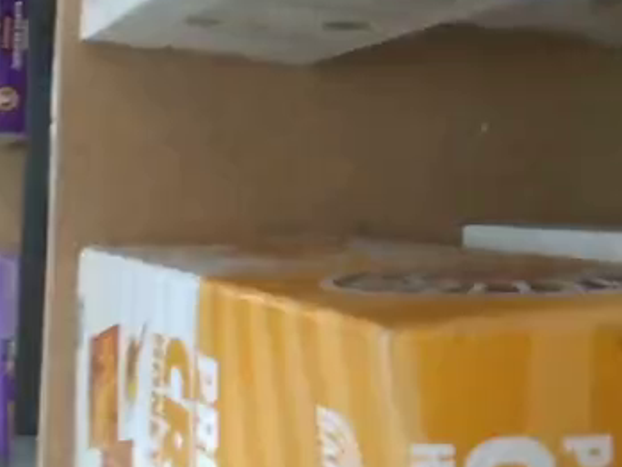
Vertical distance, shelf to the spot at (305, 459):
7 inches
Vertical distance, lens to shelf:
13 inches
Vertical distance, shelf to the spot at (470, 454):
8 inches
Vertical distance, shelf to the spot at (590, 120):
0 inches
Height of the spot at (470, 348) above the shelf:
8 inches
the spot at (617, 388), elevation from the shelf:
8 inches
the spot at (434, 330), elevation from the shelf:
8 inches
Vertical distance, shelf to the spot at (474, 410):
8 inches
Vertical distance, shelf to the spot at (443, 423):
8 inches
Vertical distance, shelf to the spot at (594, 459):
8 inches
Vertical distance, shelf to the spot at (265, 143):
0 inches
